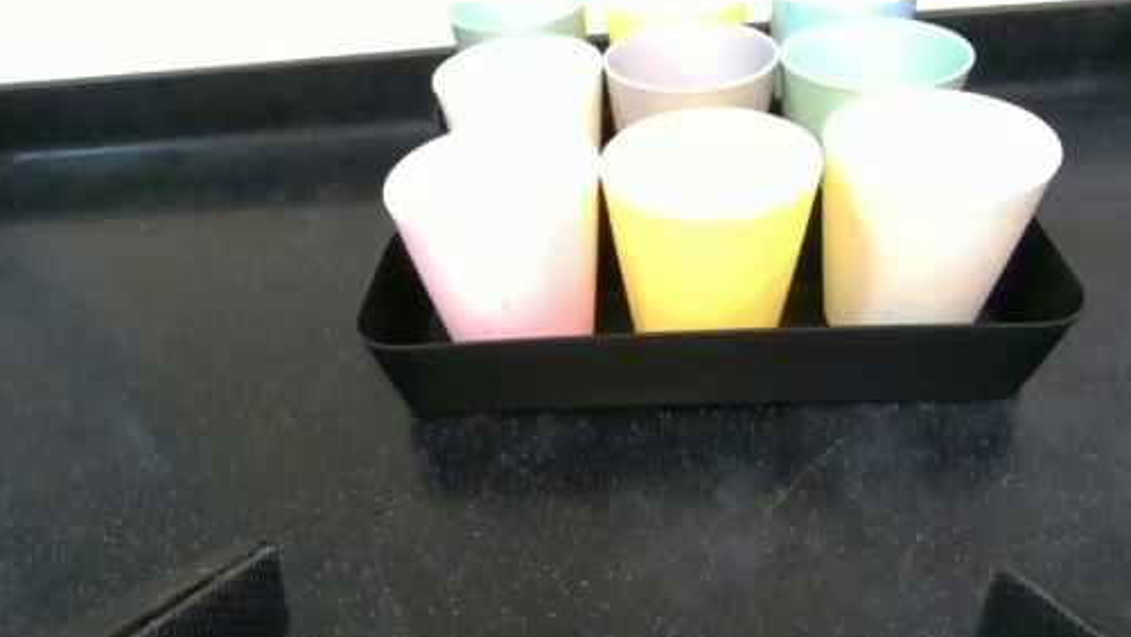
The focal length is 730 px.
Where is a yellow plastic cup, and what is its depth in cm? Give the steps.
Pixel: (712, 168)
Edge pixels: (710, 108), (717, 327)
Size in the image = √((717 − 710)² + (327 − 108)²) = 219 px
Physical size ≈ 8.5 cm
Depth = focal length × physical size ÷ size in the image = 730 × 8.5 ÷ 219 = 28.3 cm
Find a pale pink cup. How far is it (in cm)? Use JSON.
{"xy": [511, 240], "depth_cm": 24.0}
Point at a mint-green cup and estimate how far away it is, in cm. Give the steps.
Pixel: (852, 57)
Edge pixels: (783, 93), (953, 33)
Size in the image = √((953 − 783)² + (93 − 33)²) = 180 px
Physical size ≈ 8.0 cm
Depth = focal length × physical size ÷ size in the image = 730 × 8.0 ÷ 180 = 32.4 cm
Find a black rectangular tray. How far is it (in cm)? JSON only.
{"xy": [807, 360], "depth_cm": 26.1}
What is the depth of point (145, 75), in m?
0.47
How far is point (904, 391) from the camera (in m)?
0.27
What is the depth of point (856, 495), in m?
0.25
